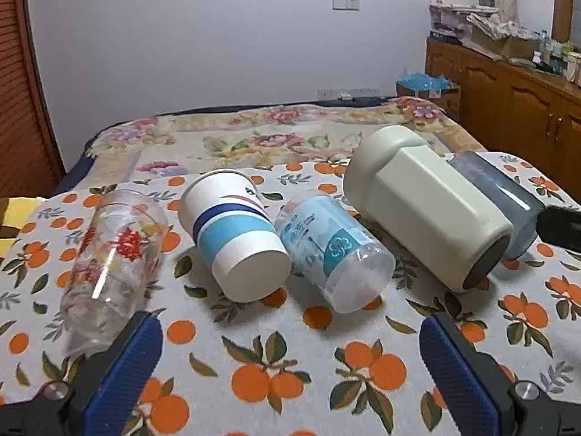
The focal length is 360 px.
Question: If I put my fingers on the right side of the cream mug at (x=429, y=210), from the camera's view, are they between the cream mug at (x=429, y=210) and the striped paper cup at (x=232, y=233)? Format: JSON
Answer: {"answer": "no"}

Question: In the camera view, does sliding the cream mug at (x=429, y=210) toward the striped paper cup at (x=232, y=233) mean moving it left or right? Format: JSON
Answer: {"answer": "left"}

